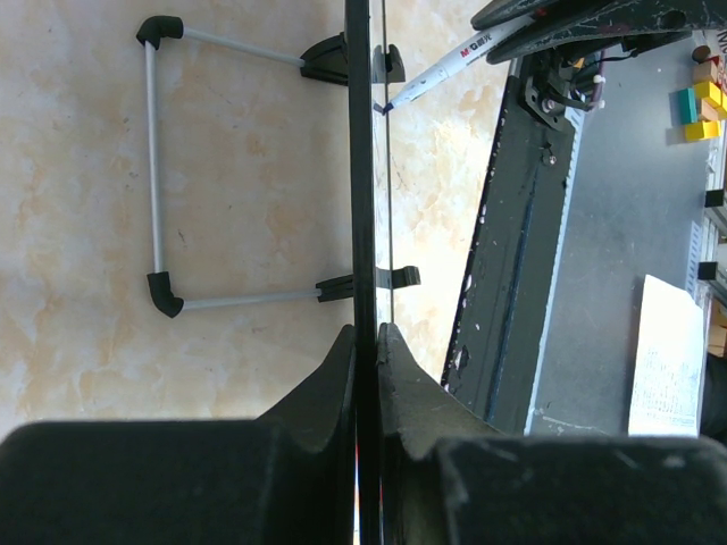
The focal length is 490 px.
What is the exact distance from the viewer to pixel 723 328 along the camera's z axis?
92.5 cm

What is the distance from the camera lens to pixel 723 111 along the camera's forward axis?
765mm

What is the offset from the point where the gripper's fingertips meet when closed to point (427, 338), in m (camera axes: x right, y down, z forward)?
(0.049, 0.033, 0.239)

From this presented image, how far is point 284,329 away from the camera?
309 mm

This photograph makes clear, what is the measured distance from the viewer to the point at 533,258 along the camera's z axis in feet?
1.558

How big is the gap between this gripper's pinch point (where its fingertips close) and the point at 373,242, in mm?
37

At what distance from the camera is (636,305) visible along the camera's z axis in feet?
2.000

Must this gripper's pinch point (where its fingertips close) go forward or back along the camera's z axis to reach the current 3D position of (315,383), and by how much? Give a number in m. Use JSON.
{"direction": "back", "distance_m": 0.052}

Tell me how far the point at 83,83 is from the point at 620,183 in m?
0.575

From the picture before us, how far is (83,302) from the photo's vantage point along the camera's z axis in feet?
0.788

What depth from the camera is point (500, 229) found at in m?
0.446

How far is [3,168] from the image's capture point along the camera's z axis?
222 millimetres

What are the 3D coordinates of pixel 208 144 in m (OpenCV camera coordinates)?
(-0.088, -0.073, 0.280)

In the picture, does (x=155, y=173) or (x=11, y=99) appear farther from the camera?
(x=155, y=173)

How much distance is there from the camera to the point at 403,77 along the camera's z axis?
367 mm

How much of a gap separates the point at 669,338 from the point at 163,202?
2.176 feet

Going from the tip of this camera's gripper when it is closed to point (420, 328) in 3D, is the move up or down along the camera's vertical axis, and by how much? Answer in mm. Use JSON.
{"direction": "down", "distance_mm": 24}

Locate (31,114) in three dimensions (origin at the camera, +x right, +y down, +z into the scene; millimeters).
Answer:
(-155, -74, 228)

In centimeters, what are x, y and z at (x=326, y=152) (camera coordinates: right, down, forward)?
(-2.5, -8.1, 33.1)

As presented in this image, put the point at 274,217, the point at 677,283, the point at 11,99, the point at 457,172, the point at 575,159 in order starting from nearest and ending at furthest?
the point at 11,99, the point at 274,217, the point at 457,172, the point at 575,159, the point at 677,283

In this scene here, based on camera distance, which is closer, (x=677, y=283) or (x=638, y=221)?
(x=638, y=221)

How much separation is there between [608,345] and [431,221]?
311 millimetres

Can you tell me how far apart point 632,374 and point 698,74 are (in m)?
0.512

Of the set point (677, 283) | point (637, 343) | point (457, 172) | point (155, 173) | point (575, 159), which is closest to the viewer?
point (155, 173)

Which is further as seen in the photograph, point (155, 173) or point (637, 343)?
point (637, 343)

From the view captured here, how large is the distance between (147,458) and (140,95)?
0.269 m

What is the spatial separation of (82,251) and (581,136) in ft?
1.644
